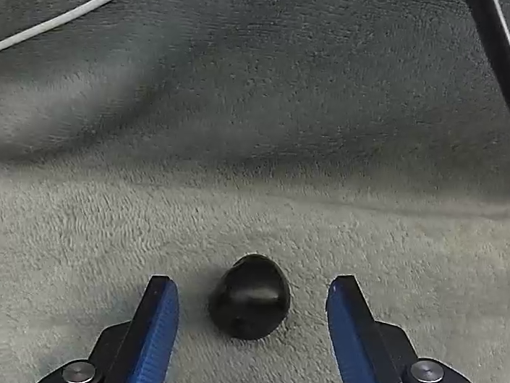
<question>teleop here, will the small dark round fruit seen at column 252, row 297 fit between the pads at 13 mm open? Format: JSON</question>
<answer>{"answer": false}</answer>
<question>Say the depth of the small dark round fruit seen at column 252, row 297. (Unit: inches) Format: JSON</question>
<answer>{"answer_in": 4.6}</answer>
